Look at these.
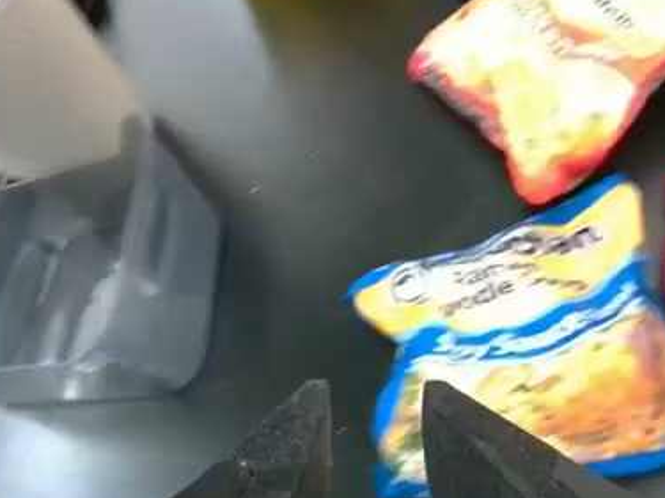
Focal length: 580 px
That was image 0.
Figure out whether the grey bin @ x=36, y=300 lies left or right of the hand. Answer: Left.
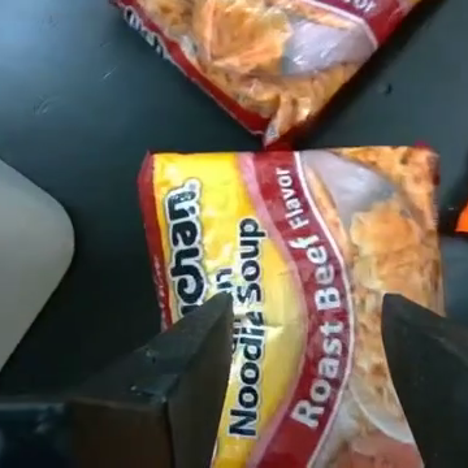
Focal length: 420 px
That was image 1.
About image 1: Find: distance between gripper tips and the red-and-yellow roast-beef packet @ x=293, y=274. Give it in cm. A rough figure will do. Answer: About 2 centimeters.
